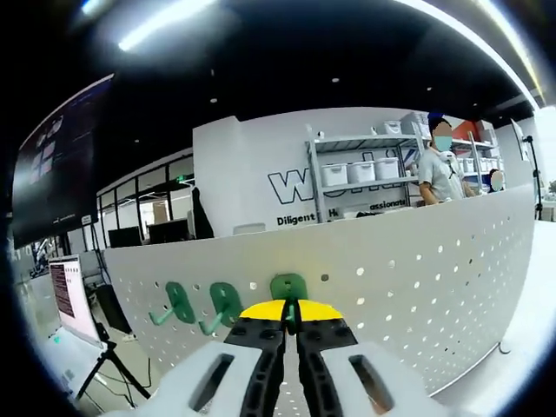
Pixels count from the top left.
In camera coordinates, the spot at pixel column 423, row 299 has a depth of 11.7 centimeters.
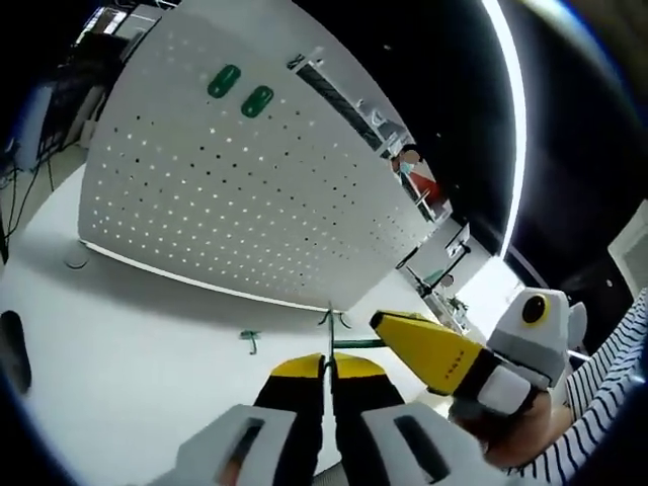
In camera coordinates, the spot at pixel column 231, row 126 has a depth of 21.0 centimeters.
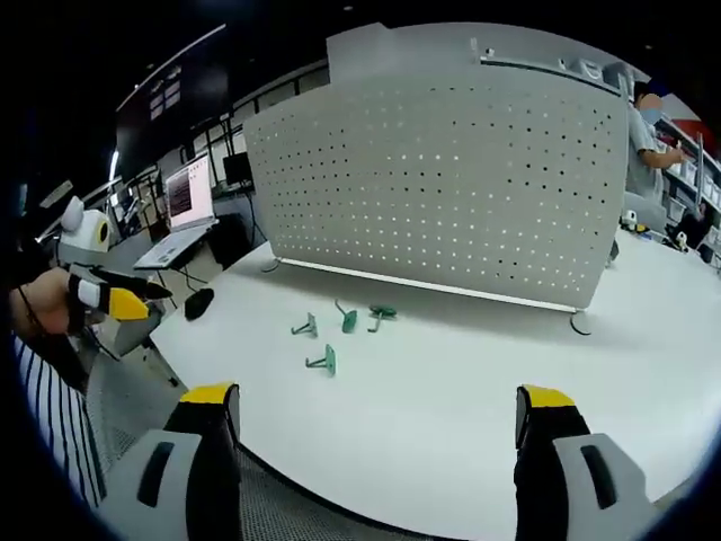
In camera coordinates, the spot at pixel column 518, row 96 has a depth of 19.9 centimeters.
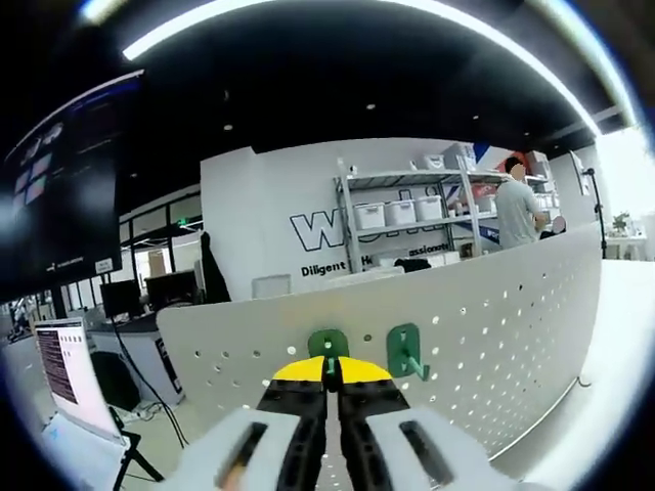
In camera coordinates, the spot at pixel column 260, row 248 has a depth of 257.1 centimeters.
